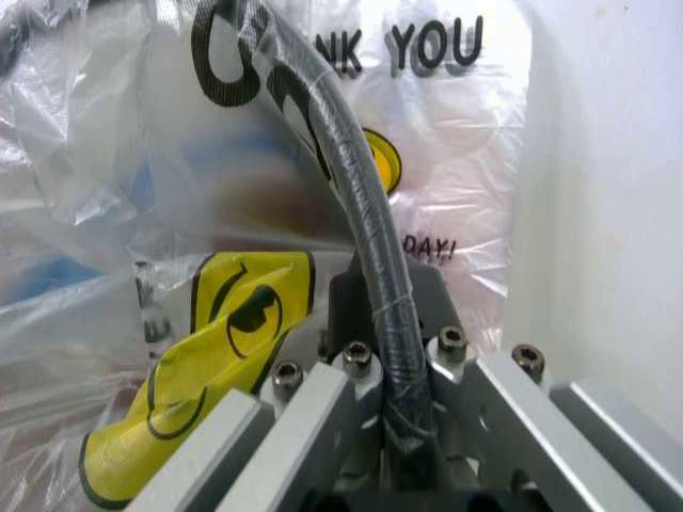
point 489,214 z-depth = 12.4 inches
distance from camera to point 608,31 = 12.0 inches
viewer distance to point 489,262 = 12.5 inches
point 535,248 z-depth = 14.2 inches
point 662,200 distance from viewpoint = 12.7 inches
Euclidean point 535,248–point 621,81 = 5.2 inches
